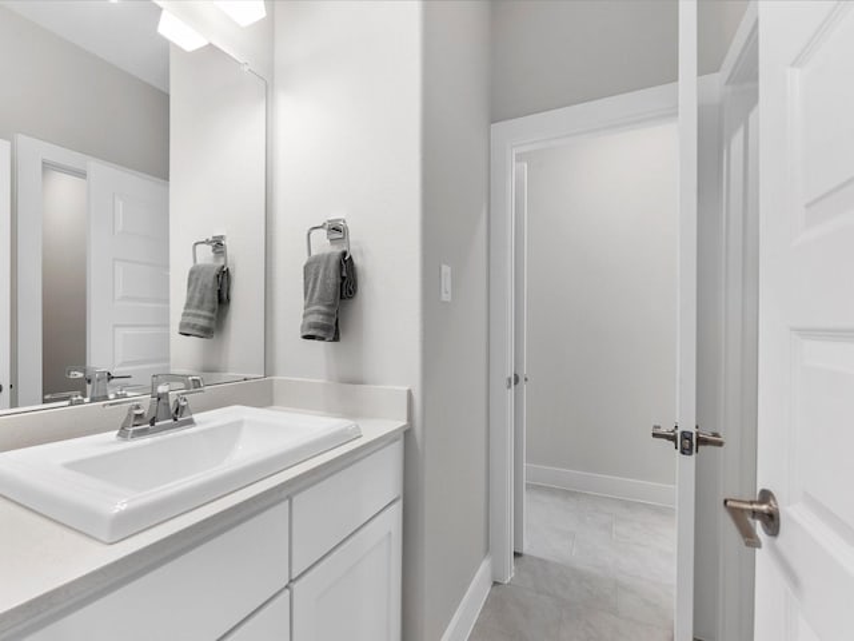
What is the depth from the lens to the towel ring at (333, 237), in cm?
133.3
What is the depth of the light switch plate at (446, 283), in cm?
137.8
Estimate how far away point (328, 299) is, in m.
1.254
